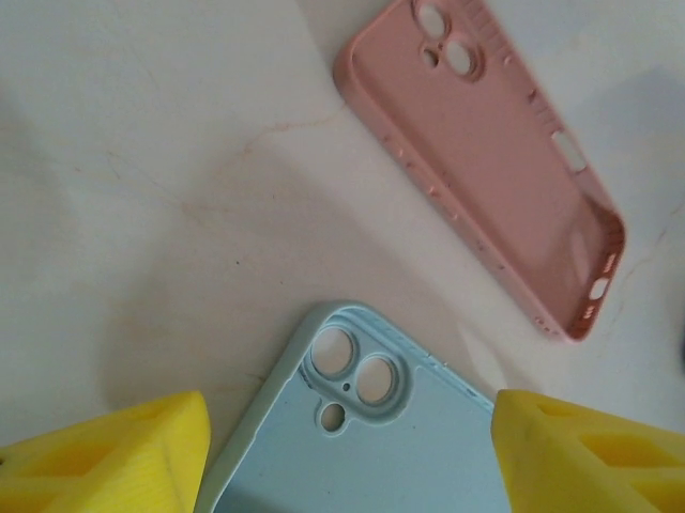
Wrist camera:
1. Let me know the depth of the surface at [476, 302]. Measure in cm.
Around 15.8 centimetres.
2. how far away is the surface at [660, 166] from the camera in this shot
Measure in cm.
24.0 centimetres.
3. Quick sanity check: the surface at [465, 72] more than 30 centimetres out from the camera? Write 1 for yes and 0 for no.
0
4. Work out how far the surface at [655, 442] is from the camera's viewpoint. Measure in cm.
Around 6.6 centimetres.
